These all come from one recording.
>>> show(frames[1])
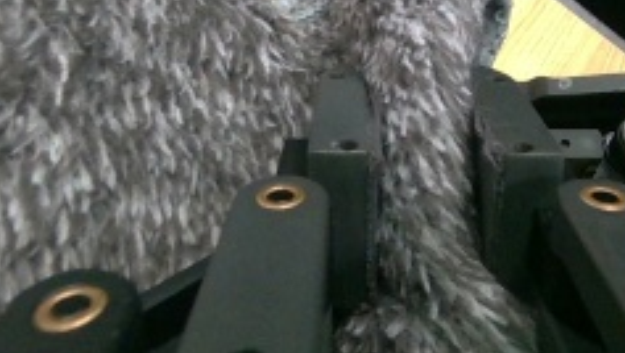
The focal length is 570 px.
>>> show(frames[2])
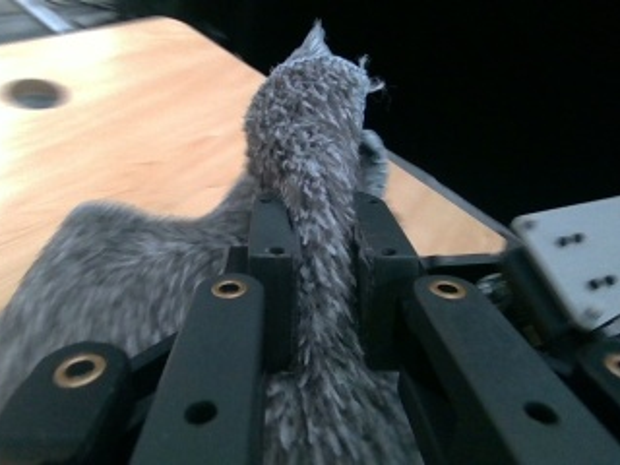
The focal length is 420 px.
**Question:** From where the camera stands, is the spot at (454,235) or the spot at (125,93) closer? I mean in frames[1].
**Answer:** The spot at (454,235)

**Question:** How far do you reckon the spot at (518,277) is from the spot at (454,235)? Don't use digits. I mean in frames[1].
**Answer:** Eleven millimetres

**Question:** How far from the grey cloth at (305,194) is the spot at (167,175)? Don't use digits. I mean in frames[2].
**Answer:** Two hundred ninety-five millimetres

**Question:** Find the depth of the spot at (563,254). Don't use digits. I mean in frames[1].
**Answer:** Seventy-one millimetres

